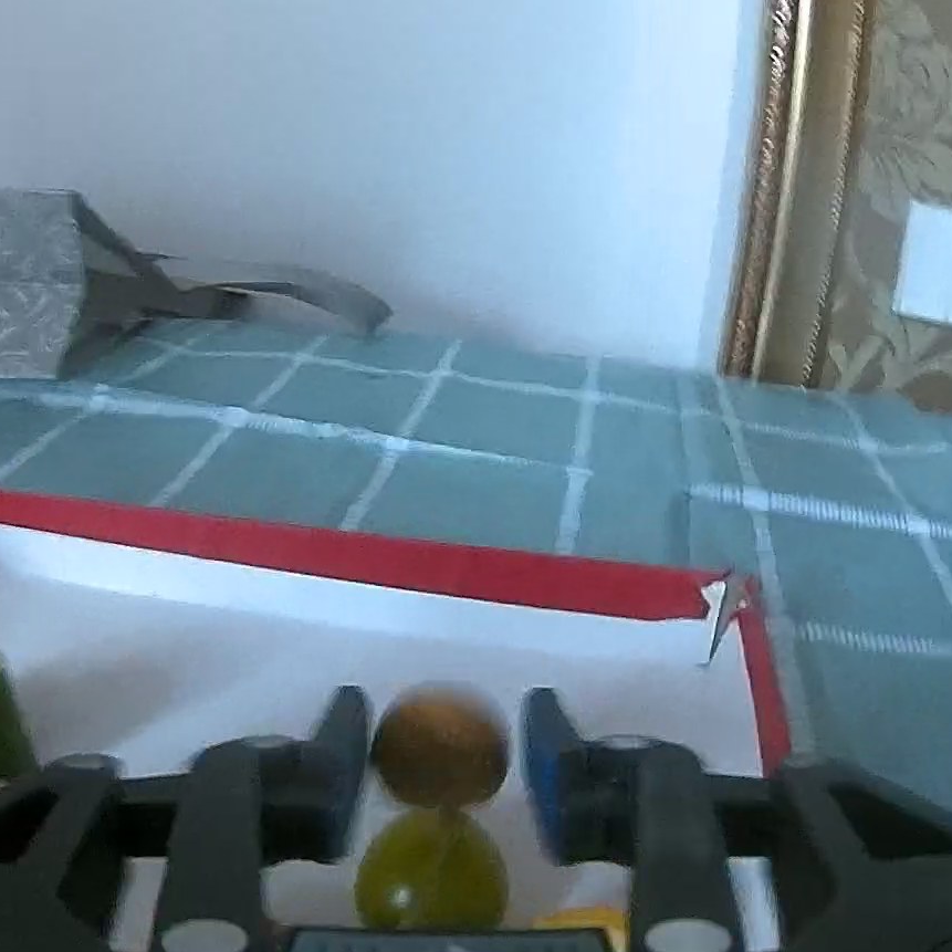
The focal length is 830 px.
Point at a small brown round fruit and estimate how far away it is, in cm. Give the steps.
Pixel: (437, 743)
Edges: (438, 689), (438, 806)
Apparent span = 806 - 689 = 117 px
Real span ≈ 2.0 cm
Depth = focal length · real span / apparent span = 830 · 2.0 / 117 = 14.2 cm
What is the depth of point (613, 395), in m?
0.49
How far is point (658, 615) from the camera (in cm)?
26.6
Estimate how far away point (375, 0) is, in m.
0.60
